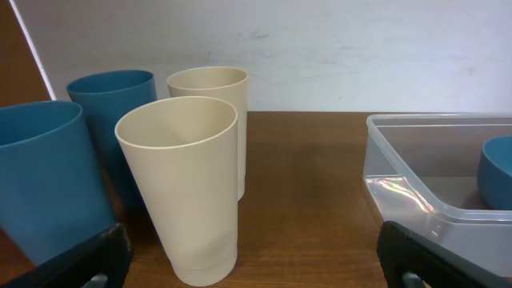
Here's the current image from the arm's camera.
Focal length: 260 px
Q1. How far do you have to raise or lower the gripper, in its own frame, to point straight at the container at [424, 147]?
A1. down: 9.6 cm

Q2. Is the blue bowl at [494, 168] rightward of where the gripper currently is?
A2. yes

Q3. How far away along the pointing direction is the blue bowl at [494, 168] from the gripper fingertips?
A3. 17.7 cm

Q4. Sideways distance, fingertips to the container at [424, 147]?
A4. right: 24.3 cm

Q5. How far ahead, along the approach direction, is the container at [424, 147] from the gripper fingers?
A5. 26.4 cm

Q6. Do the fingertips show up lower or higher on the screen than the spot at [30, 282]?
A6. higher

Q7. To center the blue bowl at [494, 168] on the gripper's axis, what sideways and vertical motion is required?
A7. right: 26.6 cm and down: 7.8 cm

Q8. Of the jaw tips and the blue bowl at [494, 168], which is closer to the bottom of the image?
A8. the jaw tips

